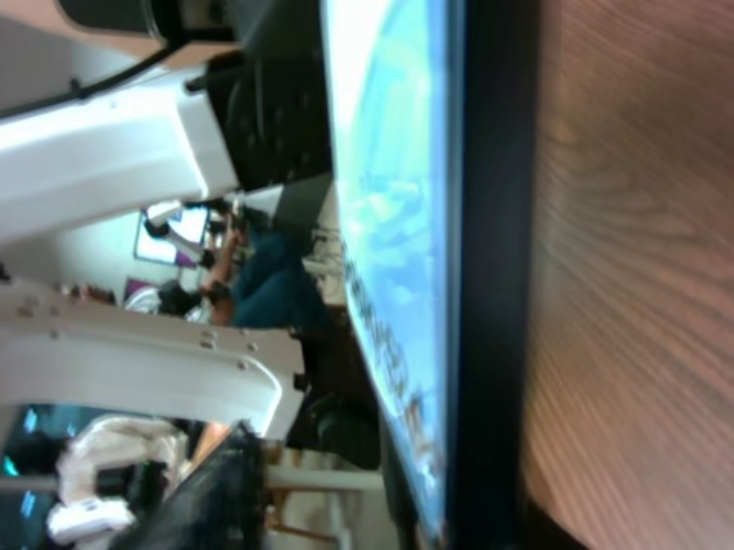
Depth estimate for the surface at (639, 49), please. Around 34.2 cm.
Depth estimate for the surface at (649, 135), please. Around 32.0 cm.
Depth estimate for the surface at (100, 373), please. Around 29.6 cm.
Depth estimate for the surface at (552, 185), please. Around 39.6 cm.
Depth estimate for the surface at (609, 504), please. Around 29.2 cm.
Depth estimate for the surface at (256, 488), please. Around 8.3 cm.
